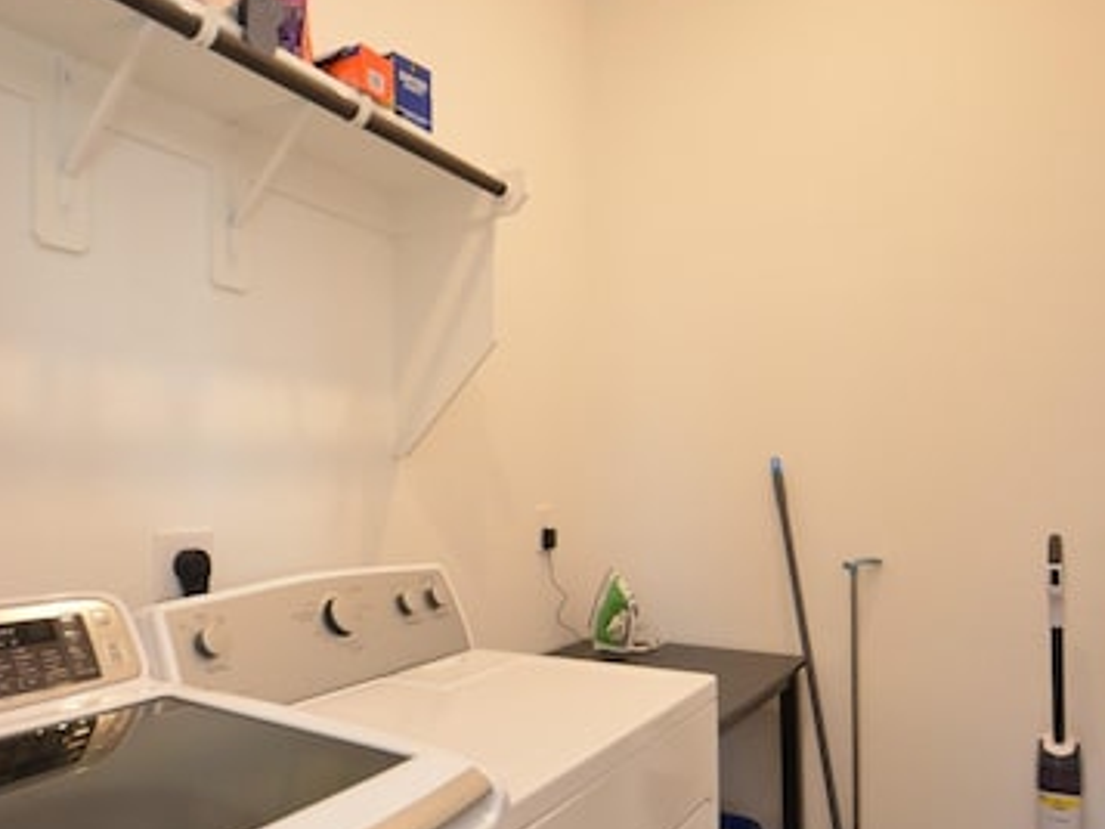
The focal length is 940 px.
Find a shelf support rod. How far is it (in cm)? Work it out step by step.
Pixel: (109, 103)
Endpoints: (69, 174), (153, 23)
Apparent size = sqrt((153 - 69)**2 + (174 - 23)**2) = 173 px
Physical size ~ 25.2 cm
Depth = focal length * physical size / apparent size = 940 * 25.2 / 173 = 136.9 cm
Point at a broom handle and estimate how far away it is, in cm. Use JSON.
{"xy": [812, 678], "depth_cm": 248.2}
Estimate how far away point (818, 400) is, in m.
2.51
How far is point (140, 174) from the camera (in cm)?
148.1
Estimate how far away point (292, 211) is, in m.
1.72
